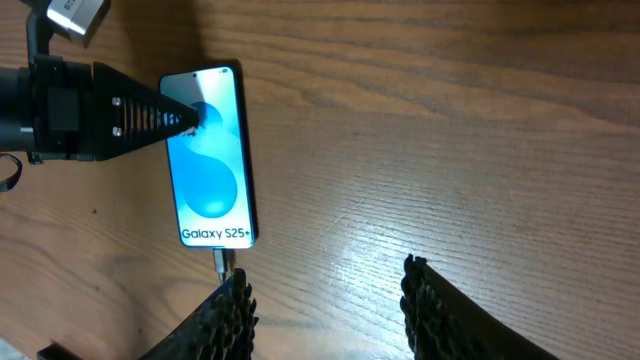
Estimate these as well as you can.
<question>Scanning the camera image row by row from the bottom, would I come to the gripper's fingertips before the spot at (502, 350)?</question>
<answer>No</answer>
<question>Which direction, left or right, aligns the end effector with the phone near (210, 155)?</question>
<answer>Left</answer>
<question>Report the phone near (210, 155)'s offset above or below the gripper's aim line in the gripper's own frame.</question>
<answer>Down: 1.1 inches</answer>
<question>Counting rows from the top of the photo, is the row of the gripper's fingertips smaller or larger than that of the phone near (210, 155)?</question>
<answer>Larger</answer>
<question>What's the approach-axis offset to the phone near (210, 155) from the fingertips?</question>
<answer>Approximately 7.6 inches</answer>
